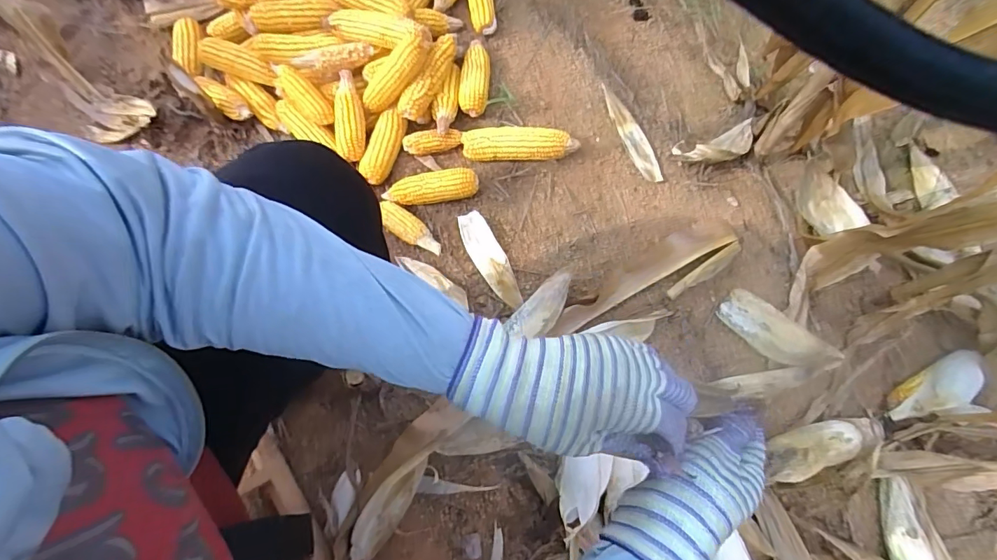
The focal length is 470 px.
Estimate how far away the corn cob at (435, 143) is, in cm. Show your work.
Opposite edges: (402, 146), (461, 137)
Physical size ≈ 10.8 cm
Size in pixels = √((461 − 402)² + (146 − 137)²) = 60 px
Distance from the camera = focal length × physical size ÷ size in pixels = 470 × 10.8 ÷ 60 = 84.6 cm
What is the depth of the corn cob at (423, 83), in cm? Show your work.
Opposite edges: (452, 34), (406, 118)
Physical size ≈ 17.0 cm
Size in pixels = √((452 − 406)² + (118 − 34)²) = 96 px
Distance from the camera = focal length × physical size ÷ size in pixels = 470 × 17.0 ÷ 96 = 83.2 cm
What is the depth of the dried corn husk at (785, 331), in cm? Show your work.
Opposite edges: (729, 295), (833, 364)
Physical size ≈ 18.7 cm
Size in pixels = √((833 − 729)² + (364 − 295)²) = 125 px
Distance from the camera = focal length × physical size ÷ size in pixels = 470 × 18.7 ÷ 125 = 70.3 cm
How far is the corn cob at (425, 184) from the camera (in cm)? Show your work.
Opposite edges: (382, 195), (479, 180)
Physical size ≈ 16.9 cm
Size in pixels = √((479 − 382)² + (195 − 180)²) = 98 px
Distance from the camera = focal length × physical size ÷ size in pixels = 470 × 16.9 ÷ 98 = 81.1 cm
